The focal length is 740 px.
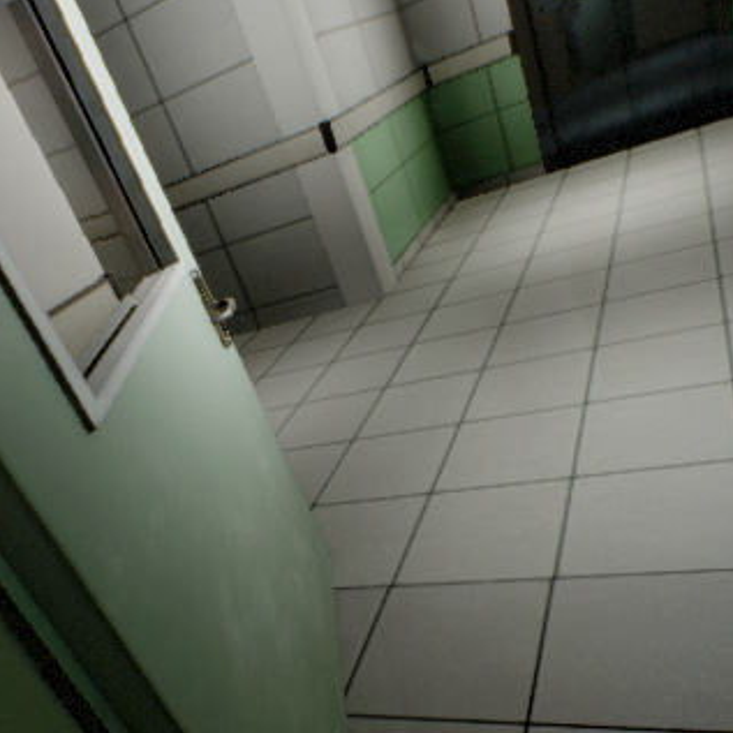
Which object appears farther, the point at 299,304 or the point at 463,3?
the point at 463,3

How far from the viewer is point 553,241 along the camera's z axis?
4.92m

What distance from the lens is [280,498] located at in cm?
200

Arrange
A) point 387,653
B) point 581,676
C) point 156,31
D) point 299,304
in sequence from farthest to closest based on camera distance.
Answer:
point 299,304, point 156,31, point 387,653, point 581,676

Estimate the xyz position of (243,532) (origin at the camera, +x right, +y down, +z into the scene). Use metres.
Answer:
(-0.26, 0.35, 1.50)

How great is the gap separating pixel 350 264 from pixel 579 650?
369cm

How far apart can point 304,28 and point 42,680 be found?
4646 mm

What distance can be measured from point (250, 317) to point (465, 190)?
258cm

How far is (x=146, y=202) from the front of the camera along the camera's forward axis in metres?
1.80

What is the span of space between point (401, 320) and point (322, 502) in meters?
1.94

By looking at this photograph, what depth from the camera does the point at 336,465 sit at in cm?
312

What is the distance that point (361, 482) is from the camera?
291 cm

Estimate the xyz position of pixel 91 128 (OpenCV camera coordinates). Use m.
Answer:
(-0.63, -0.52, 1.74)

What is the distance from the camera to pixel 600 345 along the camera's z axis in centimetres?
330

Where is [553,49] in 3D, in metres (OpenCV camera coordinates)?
(1.48, -2.48, 6.48)

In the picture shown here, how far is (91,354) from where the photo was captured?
1.25 m

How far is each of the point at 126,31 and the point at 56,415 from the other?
15.4 ft

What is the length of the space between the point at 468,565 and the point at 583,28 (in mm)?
5419

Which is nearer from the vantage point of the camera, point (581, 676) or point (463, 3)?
point (581, 676)

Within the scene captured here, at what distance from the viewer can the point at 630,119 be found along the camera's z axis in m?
6.52

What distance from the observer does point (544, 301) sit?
4015 mm

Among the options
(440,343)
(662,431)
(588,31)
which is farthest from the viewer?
(588,31)

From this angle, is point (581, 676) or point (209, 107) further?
point (209, 107)
